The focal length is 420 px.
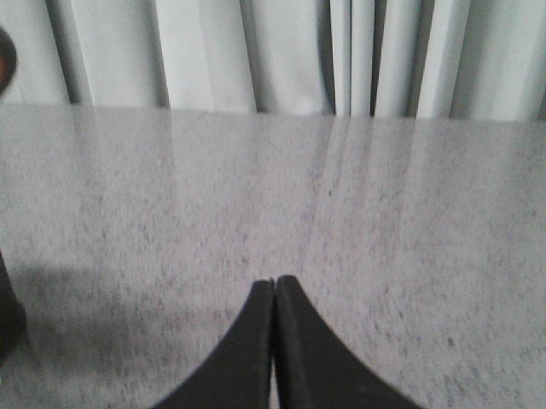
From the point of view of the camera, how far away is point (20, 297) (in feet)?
0.785

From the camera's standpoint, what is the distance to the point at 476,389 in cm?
18.7

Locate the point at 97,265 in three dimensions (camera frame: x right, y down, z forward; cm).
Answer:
(-11.3, 4.4, 26.7)

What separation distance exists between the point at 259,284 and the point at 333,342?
33 mm

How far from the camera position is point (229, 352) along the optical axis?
3.05 inches

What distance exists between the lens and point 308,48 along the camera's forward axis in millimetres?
613

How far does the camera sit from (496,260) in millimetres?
279

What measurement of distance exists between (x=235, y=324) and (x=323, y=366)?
0.078 ft

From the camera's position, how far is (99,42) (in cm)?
60.0

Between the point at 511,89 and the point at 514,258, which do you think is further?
the point at 511,89

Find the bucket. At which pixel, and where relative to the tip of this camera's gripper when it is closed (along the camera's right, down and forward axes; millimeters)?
(8, 316), offset (-132, 27, 88)

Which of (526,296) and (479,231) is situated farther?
(479,231)

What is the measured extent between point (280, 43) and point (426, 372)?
0.526 meters

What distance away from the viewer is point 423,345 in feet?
0.690

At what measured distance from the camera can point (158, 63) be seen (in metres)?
0.633

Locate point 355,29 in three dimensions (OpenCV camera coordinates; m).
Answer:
(0.108, -0.228, 0.577)

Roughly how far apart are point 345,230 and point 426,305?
0.289ft

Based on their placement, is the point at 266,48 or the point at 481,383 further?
the point at 266,48
